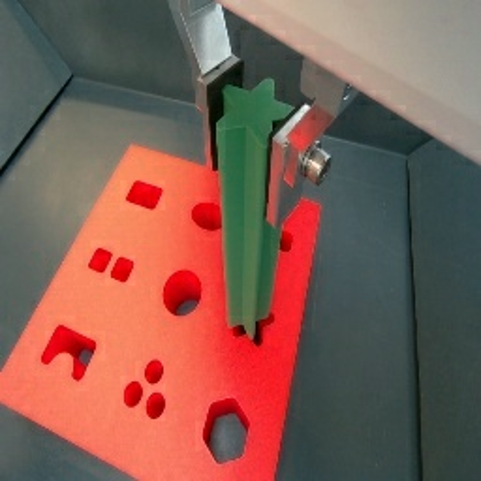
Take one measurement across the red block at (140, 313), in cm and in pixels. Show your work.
Actual size ≈ 22.9 cm
Edge pixels: (51, 283), (293, 364)
Size in the image = √((293 - 51)² + (364 - 283)²) = 255 px
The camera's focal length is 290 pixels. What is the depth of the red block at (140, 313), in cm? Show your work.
Distance = focal length · actual size / size in the image = 290 · 22.9 / 255 = 26.0 cm
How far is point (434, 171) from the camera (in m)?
0.348
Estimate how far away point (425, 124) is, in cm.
7.1
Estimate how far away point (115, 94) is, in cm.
46.8
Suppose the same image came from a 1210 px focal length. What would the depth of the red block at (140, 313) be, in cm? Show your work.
Distance = focal length · actual size / size in the image = 1210 · 22.9 / 255 = 108.7 cm
